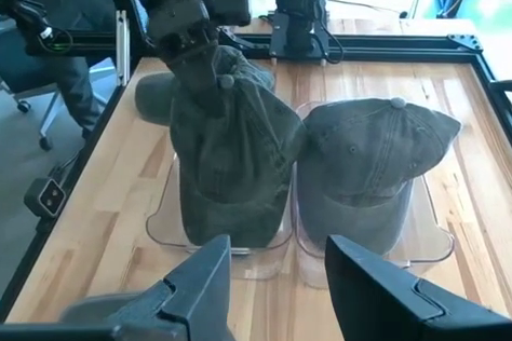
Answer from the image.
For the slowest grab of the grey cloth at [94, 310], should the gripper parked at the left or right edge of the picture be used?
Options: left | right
right
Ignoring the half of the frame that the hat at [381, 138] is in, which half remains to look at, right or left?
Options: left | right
left
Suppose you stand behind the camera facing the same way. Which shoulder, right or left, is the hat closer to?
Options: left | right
right
